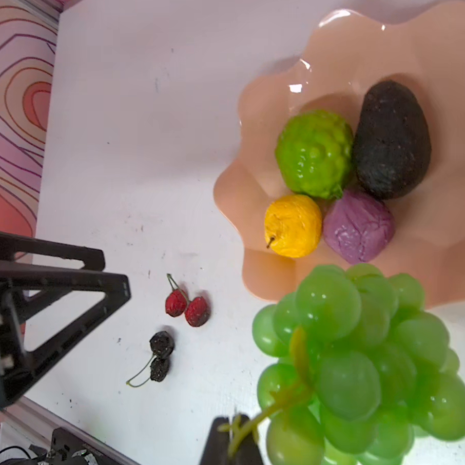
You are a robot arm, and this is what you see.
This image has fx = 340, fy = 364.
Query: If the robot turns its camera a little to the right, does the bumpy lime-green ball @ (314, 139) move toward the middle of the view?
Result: Yes.
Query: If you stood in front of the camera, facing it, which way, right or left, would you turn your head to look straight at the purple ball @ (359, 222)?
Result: Left.
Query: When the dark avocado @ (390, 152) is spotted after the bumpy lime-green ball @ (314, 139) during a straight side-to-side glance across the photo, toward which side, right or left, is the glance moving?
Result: Right.
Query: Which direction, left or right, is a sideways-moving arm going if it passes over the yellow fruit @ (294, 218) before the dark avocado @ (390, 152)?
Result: Right.
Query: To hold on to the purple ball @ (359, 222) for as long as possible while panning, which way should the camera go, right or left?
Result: Right.
